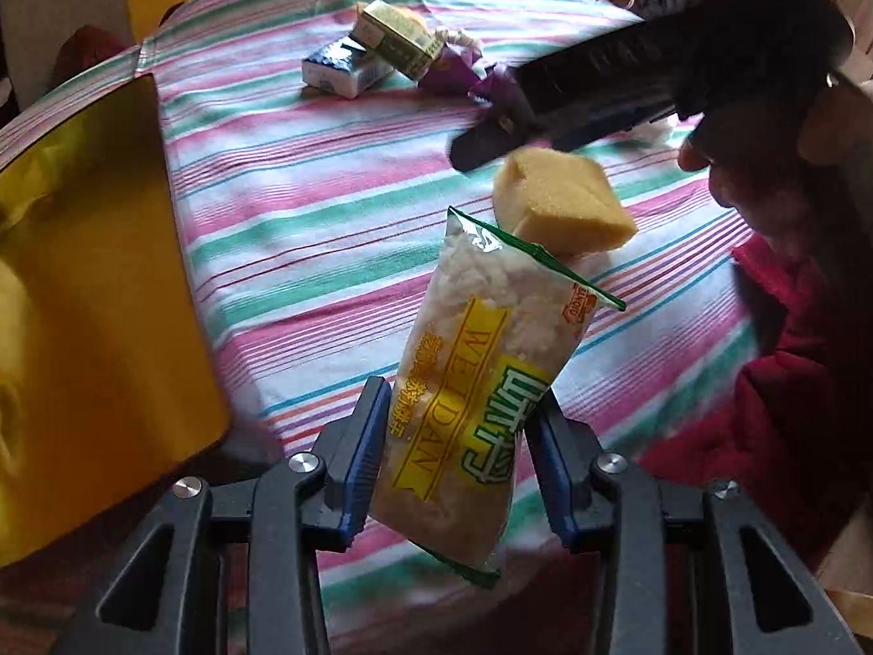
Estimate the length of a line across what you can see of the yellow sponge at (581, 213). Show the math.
Real size ≈ 8.1 cm
Endpoints: (500, 169), (629, 239)
Apparent size = √((629 - 500)² + (239 - 169)²) = 147 px
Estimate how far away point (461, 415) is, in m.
0.101
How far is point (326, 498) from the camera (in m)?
0.070
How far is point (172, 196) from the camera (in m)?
0.136
